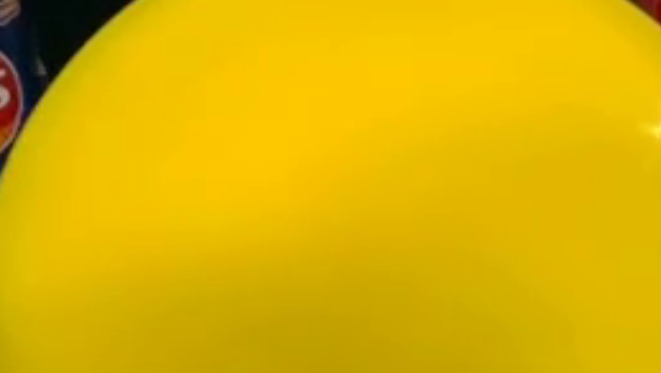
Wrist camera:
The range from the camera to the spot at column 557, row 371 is 6.1cm.
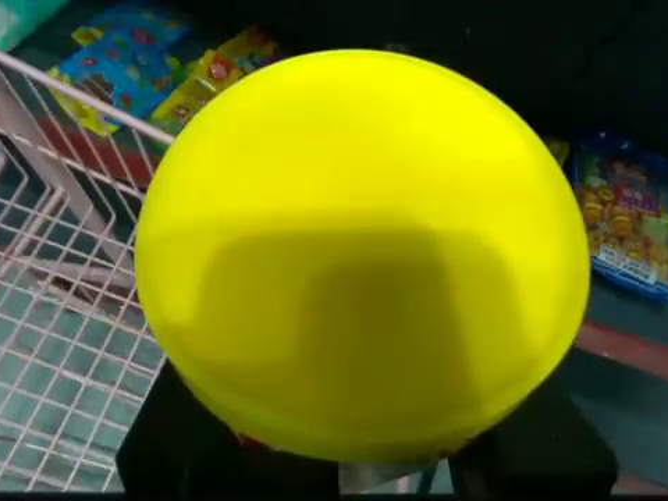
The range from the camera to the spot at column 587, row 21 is 55.7cm.
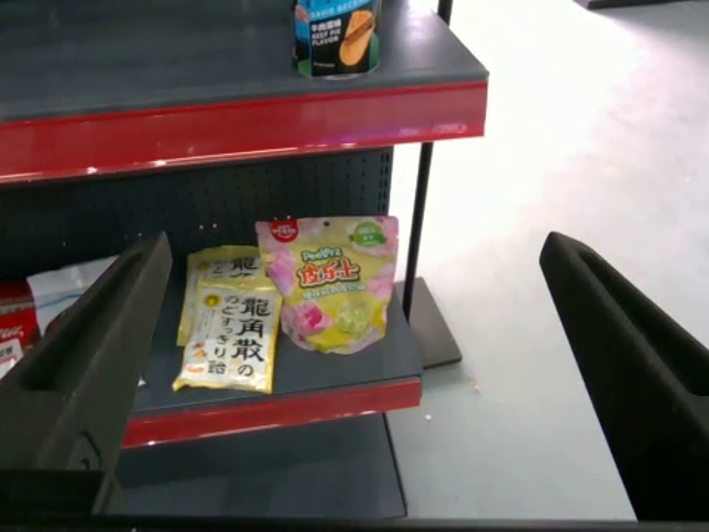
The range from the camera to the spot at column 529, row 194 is 189.0cm.
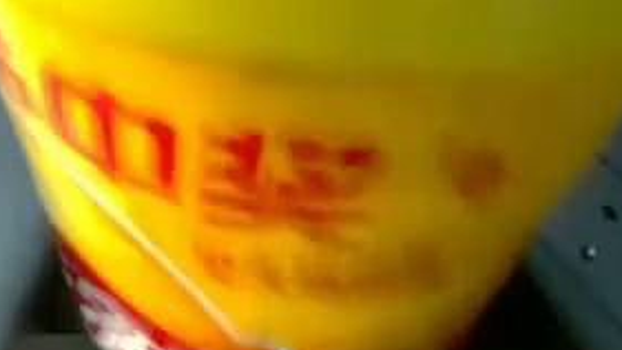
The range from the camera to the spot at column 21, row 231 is 26.8cm.
